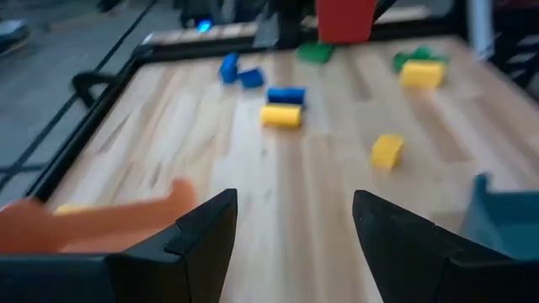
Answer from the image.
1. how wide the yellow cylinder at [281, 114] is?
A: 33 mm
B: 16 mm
A
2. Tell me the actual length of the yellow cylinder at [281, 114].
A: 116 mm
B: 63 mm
B
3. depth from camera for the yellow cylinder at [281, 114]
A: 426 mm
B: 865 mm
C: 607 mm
A
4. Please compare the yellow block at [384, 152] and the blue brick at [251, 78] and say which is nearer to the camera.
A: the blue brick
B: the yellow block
B
